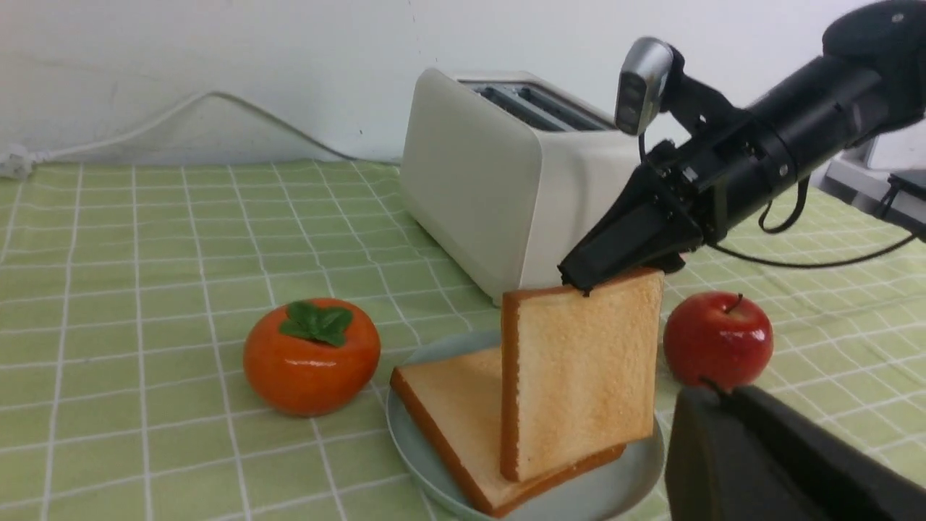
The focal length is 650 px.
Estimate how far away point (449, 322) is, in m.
0.55
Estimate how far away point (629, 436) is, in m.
0.42
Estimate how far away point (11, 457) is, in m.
0.36
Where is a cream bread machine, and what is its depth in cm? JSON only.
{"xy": [477, 195], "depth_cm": 55.4}
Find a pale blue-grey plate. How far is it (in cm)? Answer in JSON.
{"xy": [615, 484], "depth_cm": 42.1}
